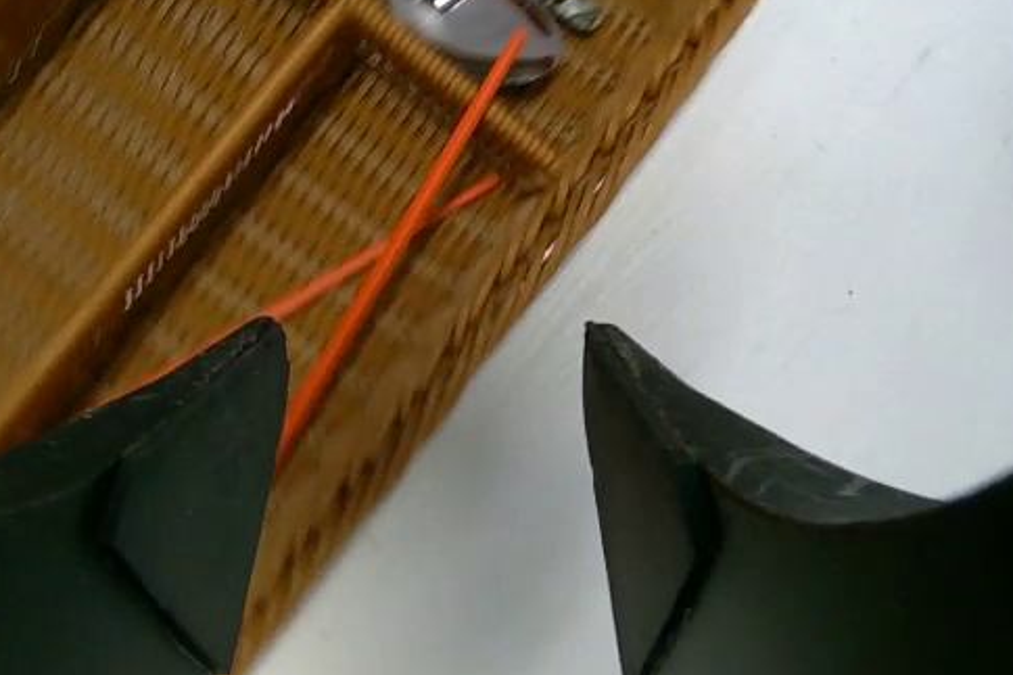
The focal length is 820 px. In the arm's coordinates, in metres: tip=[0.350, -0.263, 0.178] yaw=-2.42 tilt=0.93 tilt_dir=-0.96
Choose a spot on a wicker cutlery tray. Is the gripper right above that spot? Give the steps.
Wicker cutlery tray: at (107, 113)
Spot straight below the gripper: (389, 310)
Offset right in the image ≈ -0.103 m
Offset up in the image ≈ 0.072 m
Image right, in the arm's axes = (cos(yaw), sin(yaw)) = (cos(-2.42), sin(-2.42)) = (-0.751, -0.661)
Image up, in the arm's axes = (-sin(yaw), cos(yaw)) = (0.661, -0.751)
Move = offset right * image right + offset up * image up = -0.103 * (-0.751, -0.661) + 0.072 * (0.661, -0.751) = (0.125, 0.014) m
New position = tip + move = (0.350, -0.263) + (0.125, 0.014) = (0.475, -0.249) m
Distance to move = sqrt(0.125^2 + 0.014^2) = 0.126 m
Lined up (within 0.02 m)? 0.126 >= 0.02, so no
